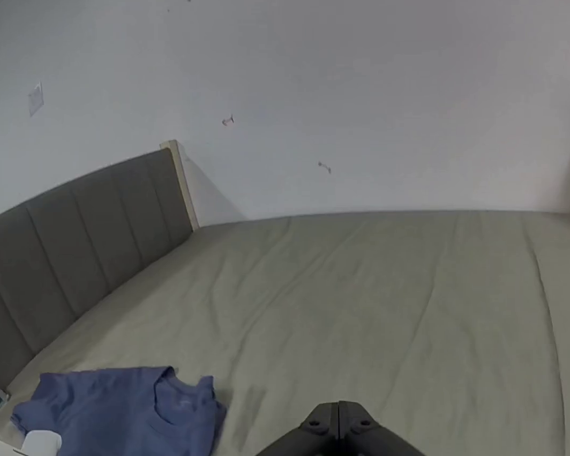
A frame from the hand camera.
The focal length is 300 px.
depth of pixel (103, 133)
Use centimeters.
132.3 centimeters
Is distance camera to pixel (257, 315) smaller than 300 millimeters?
nope
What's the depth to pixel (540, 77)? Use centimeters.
65.6 centimeters
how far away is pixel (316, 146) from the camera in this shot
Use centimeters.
101.8 centimeters
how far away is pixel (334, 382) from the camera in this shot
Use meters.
0.357 meters
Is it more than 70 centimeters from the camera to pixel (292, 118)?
yep
